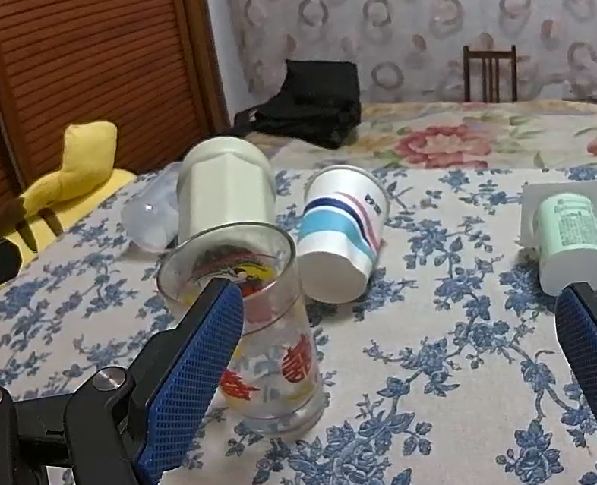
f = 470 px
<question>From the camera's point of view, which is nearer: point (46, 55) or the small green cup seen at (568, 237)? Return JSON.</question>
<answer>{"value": "small green cup seen at (568, 237)"}</answer>
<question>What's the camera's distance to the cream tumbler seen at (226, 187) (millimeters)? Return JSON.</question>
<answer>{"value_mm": 346}</answer>
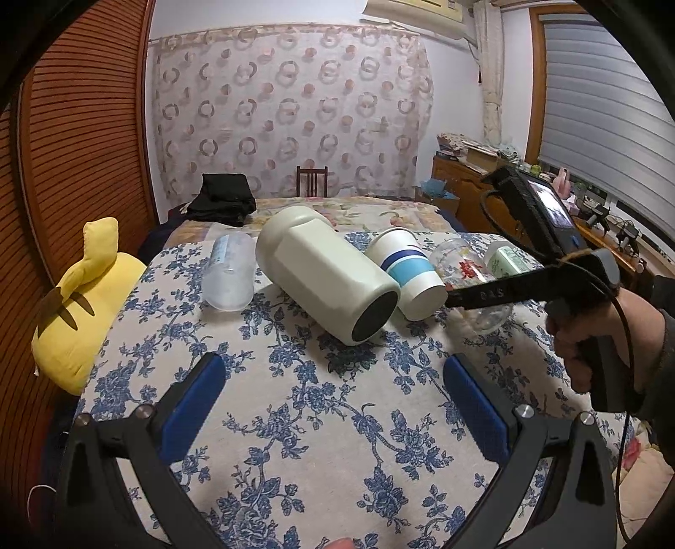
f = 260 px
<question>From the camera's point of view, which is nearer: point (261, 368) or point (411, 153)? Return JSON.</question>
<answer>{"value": "point (261, 368)"}</answer>
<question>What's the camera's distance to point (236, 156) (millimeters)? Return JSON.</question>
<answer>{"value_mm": 1749}</answer>
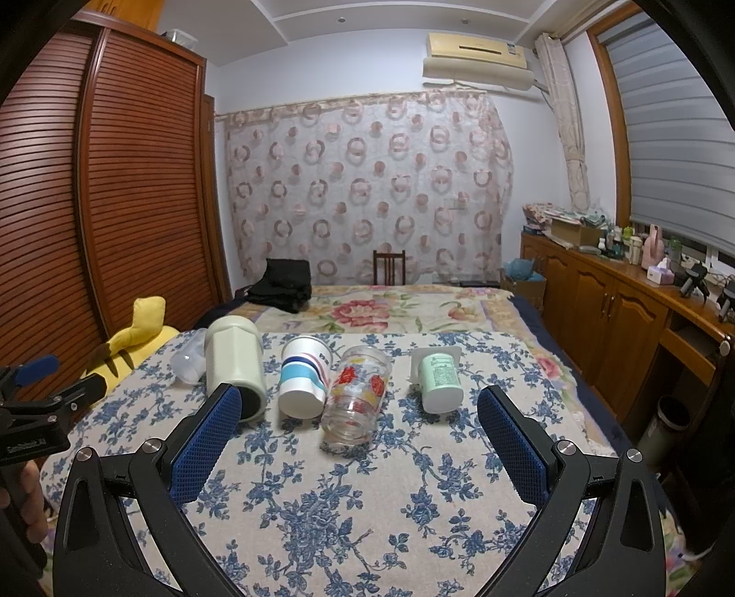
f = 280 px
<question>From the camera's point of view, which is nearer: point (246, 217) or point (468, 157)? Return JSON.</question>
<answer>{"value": "point (468, 157)"}</answer>
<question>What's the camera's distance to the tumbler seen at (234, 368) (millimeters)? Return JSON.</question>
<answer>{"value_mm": 290}</answer>
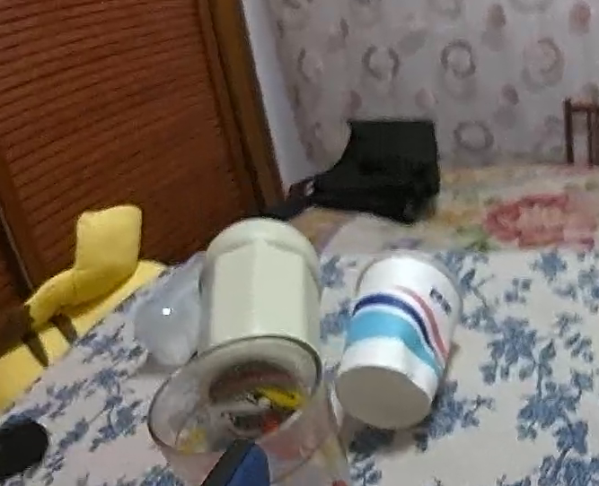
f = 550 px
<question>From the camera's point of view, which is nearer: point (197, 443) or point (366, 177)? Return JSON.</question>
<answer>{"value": "point (197, 443)"}</answer>
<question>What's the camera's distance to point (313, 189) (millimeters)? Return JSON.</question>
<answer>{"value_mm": 1428}</answer>
